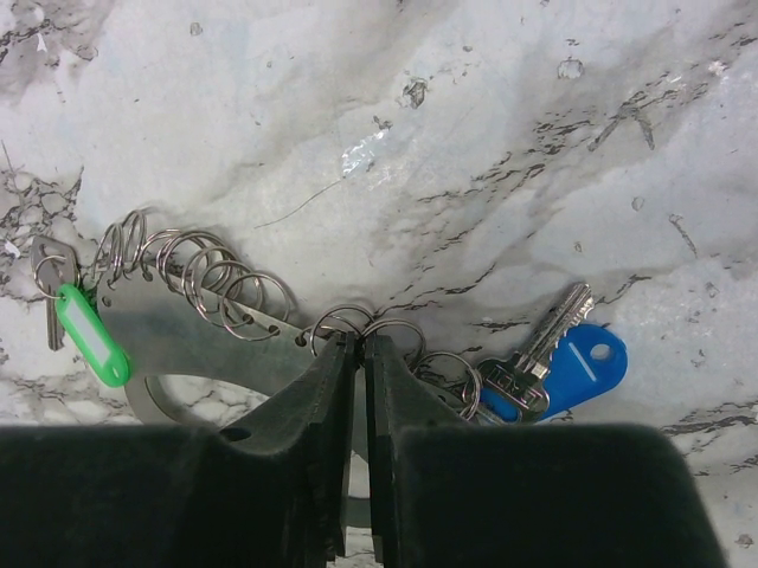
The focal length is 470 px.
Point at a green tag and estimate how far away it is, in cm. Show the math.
Pixel: (107, 357)
Endpoints: (58, 290), (125, 384)
Span in the image = sqrt((125 - 58)^2 + (384 - 290)^2) = 115 px
Real span ≈ 5.0 cm
Distance from the camera = focal length * real span / span in the image = 470 * 5.0 / 115 = 20.4 cm
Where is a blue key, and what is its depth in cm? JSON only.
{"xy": [590, 361], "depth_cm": 13.7}
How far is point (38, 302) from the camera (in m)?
0.20
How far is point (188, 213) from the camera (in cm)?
16.6
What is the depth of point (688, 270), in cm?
12.5
